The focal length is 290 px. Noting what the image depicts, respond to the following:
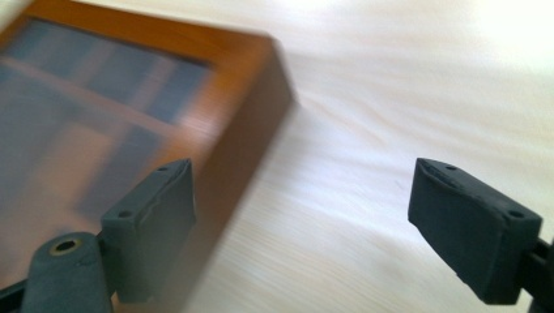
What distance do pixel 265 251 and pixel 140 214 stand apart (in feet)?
0.362

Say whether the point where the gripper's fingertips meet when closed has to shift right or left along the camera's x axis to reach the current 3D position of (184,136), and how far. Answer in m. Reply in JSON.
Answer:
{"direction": "left", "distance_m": 0.056}

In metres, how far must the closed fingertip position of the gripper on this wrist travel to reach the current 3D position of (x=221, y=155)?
0.054

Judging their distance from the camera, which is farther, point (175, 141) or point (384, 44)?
point (384, 44)

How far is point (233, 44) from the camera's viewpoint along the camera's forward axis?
161 millimetres

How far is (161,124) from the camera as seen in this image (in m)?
0.164

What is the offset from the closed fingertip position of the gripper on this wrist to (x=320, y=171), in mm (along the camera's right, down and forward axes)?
(18, 3, 61)

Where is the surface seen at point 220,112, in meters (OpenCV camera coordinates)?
(-0.029, -0.022, 0.145)

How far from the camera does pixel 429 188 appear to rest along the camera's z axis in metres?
0.086

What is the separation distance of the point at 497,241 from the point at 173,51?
7.39 inches

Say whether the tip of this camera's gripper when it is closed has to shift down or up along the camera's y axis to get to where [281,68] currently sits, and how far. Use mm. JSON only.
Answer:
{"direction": "up", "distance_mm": 59}

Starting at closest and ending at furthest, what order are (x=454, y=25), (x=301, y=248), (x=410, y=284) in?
(x=410, y=284)
(x=301, y=248)
(x=454, y=25)

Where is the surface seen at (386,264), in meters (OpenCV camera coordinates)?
(0.056, 0.055, 0.145)

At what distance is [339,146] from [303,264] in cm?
7.3

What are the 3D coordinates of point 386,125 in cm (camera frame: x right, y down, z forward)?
(6.7, -1.9, 17.4)

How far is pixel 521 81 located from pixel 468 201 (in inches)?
5.57

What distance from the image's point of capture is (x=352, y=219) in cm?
15.8

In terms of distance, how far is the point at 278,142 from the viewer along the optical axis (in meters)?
0.189

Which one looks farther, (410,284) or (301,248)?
(301,248)

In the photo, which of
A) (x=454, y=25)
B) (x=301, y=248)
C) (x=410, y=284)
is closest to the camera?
(x=410, y=284)

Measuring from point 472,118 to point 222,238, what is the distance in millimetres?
162

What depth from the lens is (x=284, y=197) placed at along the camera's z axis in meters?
0.173

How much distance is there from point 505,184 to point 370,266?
0.266 feet

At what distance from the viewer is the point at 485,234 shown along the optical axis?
2.62 inches

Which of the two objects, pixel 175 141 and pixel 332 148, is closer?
pixel 175 141

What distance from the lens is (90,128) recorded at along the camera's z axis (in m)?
0.180

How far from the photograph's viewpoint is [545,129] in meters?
0.149
